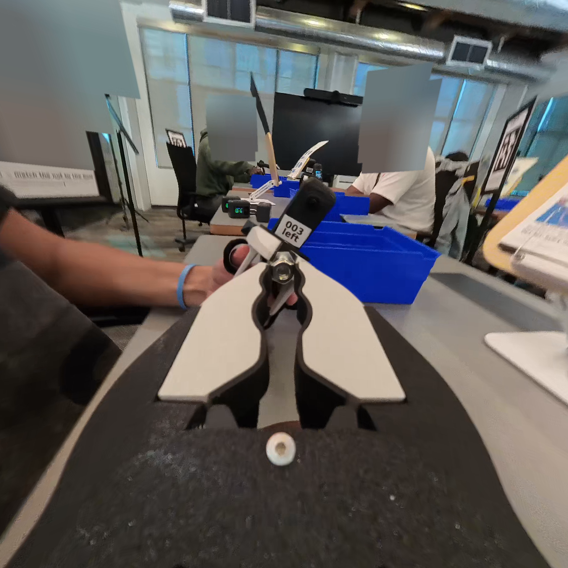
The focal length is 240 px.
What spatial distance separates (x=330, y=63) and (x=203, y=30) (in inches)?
83.47

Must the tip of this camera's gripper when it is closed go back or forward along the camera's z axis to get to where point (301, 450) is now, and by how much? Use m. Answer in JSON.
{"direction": "back", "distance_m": 0.094}

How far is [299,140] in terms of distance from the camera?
3.571 meters

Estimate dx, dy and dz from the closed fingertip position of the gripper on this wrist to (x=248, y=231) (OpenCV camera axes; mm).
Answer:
(-34, -41, 86)

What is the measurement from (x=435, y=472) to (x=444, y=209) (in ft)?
5.047

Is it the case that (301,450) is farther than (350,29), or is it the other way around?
(350,29)

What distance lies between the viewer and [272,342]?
31.7cm

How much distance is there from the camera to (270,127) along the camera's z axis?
14.421 ft

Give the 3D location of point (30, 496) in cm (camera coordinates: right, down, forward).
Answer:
(-16.7, 14.0, 15.7)

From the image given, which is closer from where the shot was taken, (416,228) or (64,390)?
(64,390)

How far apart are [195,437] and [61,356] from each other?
0.951 ft

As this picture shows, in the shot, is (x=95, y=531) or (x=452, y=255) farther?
(x=452, y=255)

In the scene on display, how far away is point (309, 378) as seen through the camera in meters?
0.069

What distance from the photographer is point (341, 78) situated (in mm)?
4094

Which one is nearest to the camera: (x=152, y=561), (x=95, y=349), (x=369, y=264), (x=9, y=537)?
(x=152, y=561)

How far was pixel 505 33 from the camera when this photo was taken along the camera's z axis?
371.7cm

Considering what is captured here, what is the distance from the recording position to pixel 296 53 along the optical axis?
4.145 meters

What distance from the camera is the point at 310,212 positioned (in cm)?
28.8

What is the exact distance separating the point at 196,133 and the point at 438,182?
460.9cm

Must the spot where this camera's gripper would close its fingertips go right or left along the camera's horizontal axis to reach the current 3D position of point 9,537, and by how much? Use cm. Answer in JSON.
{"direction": "left", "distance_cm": 16.2}

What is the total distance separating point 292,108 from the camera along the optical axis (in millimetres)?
3396

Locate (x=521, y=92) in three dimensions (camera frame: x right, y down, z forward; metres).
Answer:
(4.473, -3.615, 4.490)

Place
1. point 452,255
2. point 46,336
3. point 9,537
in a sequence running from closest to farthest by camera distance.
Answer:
point 9,537
point 46,336
point 452,255

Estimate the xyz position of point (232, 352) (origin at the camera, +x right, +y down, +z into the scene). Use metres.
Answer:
(-0.016, 0.022, 0.075)

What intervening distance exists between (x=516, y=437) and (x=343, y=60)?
5484 mm

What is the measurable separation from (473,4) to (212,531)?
15.004 ft

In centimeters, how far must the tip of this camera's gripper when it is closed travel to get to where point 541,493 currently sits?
26.1
